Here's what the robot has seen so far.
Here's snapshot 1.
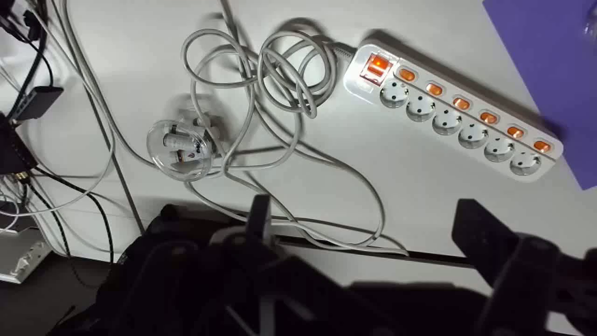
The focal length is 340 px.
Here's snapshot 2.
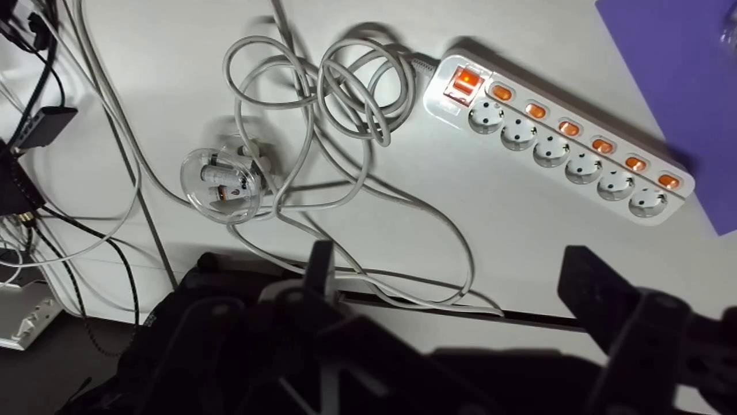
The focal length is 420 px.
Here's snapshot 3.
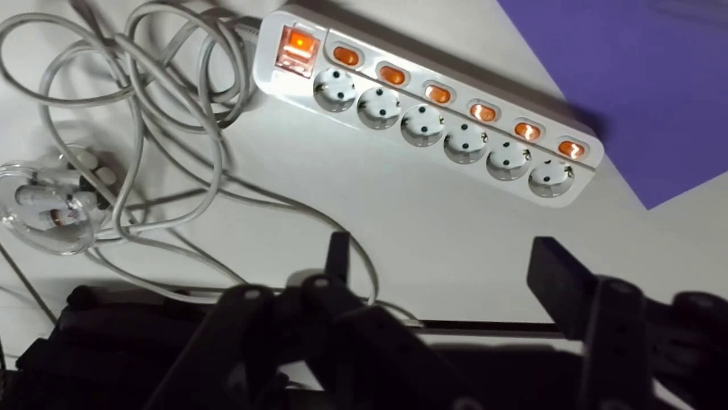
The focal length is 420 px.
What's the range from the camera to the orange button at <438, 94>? 14.2 in
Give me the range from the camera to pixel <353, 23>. 14.8 in
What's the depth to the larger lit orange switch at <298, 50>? 14.0 in
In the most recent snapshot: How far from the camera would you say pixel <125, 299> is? 25.4 in
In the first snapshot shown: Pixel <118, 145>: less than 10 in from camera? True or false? false
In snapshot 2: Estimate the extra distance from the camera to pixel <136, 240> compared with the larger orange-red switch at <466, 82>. 13.1 in
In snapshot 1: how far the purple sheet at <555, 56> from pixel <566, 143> 5.3 in
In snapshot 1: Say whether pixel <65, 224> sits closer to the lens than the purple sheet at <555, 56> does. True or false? false
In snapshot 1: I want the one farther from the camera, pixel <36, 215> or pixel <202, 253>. pixel <36, 215>
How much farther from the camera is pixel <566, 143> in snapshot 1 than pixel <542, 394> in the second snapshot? 16.3 in
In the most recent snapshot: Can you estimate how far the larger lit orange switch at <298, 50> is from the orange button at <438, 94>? 4.9 in
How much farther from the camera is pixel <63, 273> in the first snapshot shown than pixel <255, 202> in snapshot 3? 19.1 in
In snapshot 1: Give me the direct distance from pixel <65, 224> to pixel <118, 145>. 14.3 in
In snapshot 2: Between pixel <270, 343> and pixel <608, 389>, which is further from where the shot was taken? pixel <270, 343>
